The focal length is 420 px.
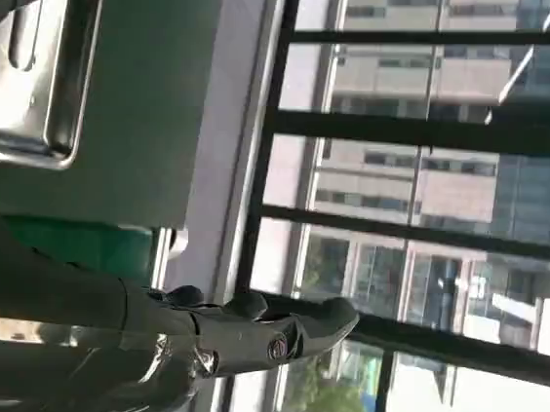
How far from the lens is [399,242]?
93.59 inches

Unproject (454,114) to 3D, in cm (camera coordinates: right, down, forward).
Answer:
(97.5, -50.0, 234.4)

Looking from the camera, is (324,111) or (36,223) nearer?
(36,223)

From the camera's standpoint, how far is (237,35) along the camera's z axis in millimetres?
2191

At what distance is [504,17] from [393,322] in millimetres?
1738

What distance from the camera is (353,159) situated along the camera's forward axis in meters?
2.467

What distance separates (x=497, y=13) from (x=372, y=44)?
2.158 feet

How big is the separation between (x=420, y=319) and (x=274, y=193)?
1.081 meters

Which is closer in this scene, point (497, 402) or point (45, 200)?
point (45, 200)

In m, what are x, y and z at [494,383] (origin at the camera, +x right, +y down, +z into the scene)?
(1.141, 0.925, 2.257)

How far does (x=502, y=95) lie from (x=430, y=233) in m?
0.818

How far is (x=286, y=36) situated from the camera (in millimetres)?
2599

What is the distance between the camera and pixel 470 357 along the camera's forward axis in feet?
7.230

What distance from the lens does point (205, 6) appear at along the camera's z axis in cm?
68.0

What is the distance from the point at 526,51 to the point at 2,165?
2.568 m

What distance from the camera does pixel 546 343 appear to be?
2171 mm

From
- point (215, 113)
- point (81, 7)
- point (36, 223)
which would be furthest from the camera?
point (215, 113)

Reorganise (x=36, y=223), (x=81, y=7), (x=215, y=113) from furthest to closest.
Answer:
(x=215, y=113)
(x=36, y=223)
(x=81, y=7)

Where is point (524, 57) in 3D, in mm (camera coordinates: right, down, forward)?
(1299, -777, 2260)

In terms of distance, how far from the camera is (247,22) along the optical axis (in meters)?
2.293

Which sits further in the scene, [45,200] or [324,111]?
[324,111]

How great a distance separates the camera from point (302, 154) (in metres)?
2.549

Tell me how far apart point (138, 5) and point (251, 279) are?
2.151 metres
